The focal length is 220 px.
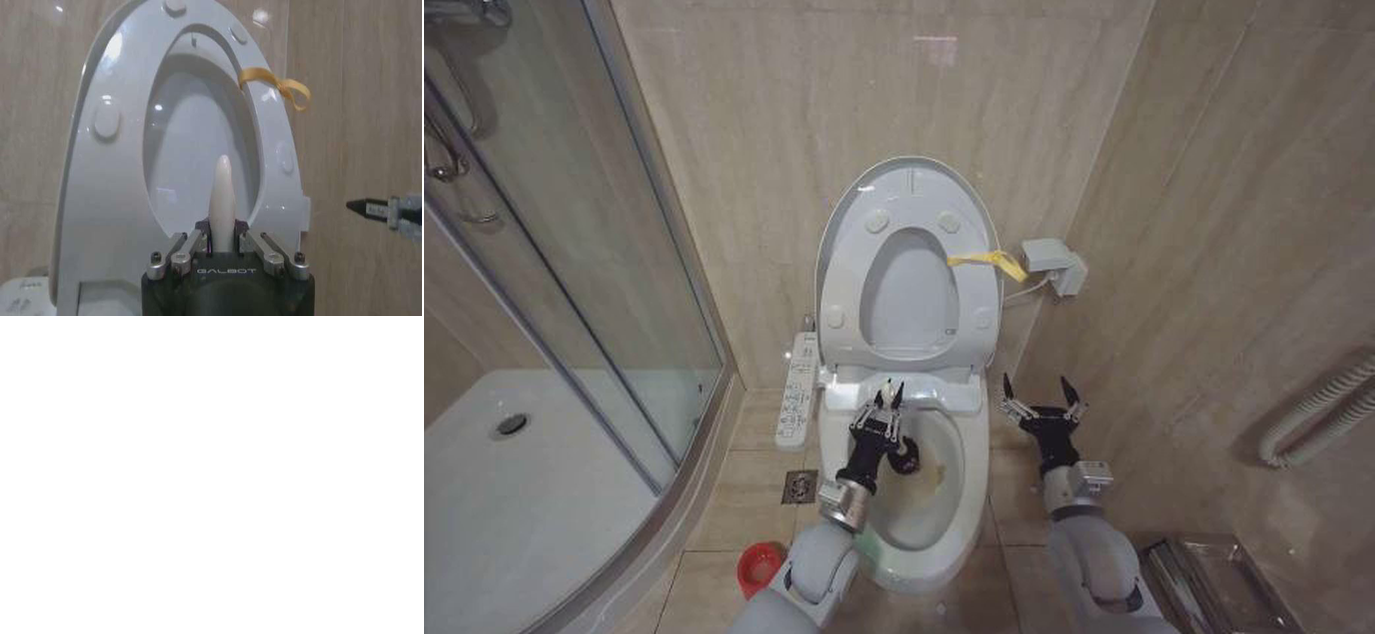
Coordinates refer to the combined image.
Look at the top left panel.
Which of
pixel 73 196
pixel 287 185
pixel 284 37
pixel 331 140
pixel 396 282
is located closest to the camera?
pixel 73 196

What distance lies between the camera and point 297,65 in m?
0.84

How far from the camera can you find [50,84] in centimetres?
53.8

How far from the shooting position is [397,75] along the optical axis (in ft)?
1.71

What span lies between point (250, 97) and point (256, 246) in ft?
0.97

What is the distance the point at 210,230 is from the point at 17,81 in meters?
0.60

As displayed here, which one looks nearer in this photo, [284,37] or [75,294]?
[75,294]

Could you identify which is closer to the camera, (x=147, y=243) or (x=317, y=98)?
(x=147, y=243)

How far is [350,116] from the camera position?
62.2 cm

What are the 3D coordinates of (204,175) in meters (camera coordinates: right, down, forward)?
(-0.013, 0.022, 0.412)

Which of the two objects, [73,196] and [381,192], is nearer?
[73,196]

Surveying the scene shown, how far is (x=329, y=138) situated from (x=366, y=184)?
156 millimetres

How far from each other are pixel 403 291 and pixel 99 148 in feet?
2.15

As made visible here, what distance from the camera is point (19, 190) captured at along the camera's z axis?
0.48m

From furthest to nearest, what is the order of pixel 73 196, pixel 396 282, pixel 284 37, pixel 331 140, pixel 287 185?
pixel 284 37, pixel 331 140, pixel 396 282, pixel 287 185, pixel 73 196

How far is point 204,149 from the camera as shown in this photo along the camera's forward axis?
0.42 meters

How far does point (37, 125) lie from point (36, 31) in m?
0.19

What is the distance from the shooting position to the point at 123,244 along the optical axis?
0.906 feet

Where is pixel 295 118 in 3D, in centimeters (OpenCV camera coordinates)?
(32.8, -12.3, 82.3)

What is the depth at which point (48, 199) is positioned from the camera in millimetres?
504

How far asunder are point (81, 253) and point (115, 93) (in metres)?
0.17

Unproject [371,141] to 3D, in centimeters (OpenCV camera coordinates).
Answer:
(43.3, -4.0, 56.4)

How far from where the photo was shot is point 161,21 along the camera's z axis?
36.1 cm
